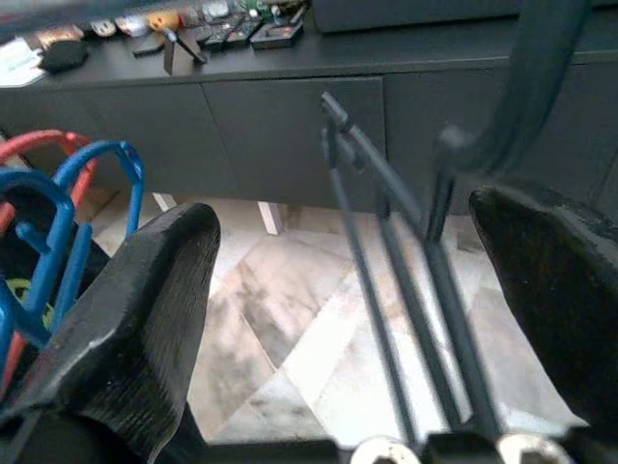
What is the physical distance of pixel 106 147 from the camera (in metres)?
0.262

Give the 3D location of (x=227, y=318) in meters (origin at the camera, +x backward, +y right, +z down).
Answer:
(-1.044, -0.209, 0.262)

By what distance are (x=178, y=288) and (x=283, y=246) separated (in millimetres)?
1125

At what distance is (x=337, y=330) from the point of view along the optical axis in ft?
3.101

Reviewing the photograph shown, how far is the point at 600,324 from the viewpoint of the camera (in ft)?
0.202

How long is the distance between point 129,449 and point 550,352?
0.078 metres

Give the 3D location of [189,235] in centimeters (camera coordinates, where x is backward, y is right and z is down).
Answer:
(-7.9, -2.3, 0.3)

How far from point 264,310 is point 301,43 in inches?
25.81

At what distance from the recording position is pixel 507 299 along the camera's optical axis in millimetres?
91

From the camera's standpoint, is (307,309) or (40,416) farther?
(307,309)

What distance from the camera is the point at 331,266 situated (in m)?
1.098

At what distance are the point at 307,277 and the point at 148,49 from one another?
724mm

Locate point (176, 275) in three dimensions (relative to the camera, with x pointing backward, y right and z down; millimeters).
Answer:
(-70, -23, 10)

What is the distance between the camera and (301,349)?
92.8cm

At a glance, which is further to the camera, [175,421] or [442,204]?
[442,204]

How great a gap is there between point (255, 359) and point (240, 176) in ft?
1.477

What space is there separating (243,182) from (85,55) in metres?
0.573

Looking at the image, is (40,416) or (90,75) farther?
(90,75)

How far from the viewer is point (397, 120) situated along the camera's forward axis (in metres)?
0.732

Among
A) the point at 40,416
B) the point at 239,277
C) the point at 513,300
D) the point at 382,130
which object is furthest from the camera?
the point at 239,277

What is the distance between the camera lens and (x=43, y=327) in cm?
16.8

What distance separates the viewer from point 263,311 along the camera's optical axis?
1035 mm

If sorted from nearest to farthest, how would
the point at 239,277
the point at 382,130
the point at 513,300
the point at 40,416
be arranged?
1. the point at 40,416
2. the point at 513,300
3. the point at 382,130
4. the point at 239,277
